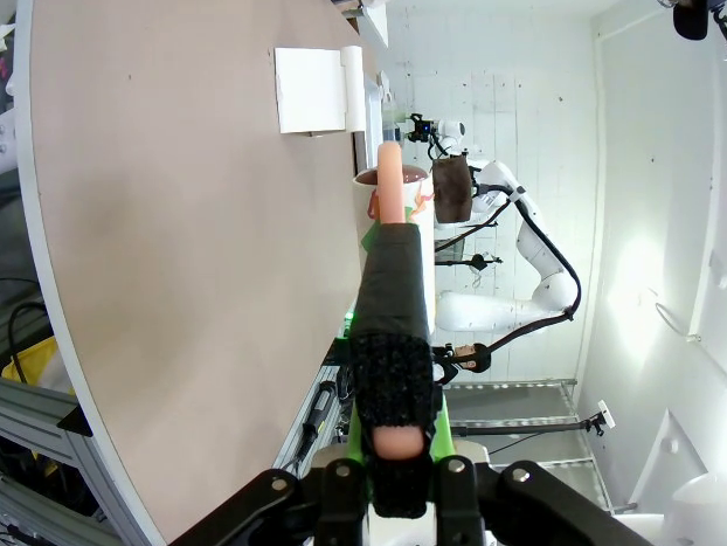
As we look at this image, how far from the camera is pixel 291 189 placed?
0.504 meters

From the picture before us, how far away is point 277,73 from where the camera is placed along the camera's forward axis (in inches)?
17.34

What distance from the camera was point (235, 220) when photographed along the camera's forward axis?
0.364m

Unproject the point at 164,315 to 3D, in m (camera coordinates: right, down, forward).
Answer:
(-0.132, 0.027, 0.259)

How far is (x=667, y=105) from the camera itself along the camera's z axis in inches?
85.00

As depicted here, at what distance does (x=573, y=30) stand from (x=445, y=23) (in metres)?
1.220

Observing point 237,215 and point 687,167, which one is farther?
point 687,167

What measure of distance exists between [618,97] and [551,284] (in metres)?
2.818

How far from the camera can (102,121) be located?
194 mm

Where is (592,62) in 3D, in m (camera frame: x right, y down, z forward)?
(2.131, -1.982, 3.229)

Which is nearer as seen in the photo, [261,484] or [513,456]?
[261,484]

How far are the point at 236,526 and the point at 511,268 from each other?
4.043 metres

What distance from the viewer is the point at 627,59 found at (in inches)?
103.06

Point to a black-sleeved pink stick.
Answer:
(392, 288)

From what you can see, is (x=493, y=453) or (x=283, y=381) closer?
(x=283, y=381)

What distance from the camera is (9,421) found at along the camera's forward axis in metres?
0.366

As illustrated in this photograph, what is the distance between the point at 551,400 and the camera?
401.9 centimetres

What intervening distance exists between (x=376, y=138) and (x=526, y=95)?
3.064 m
